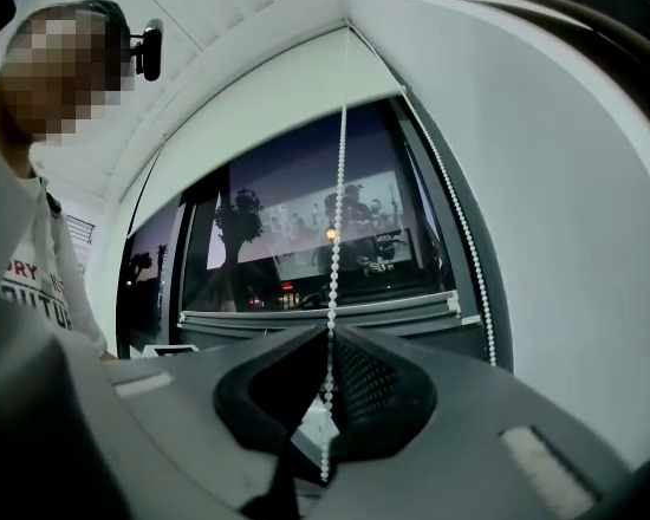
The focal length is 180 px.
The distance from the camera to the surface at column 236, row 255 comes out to 50 centimeters.
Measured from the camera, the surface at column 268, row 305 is 42 centimeters away.
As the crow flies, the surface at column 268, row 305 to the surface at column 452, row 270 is 40 centimeters.
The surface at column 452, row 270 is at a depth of 27 centimeters.
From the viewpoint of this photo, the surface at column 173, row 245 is 57 centimeters away.
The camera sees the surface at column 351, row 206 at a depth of 39 centimeters.
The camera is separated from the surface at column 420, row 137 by 32 centimeters.
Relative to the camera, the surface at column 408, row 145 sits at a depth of 35 centimeters.
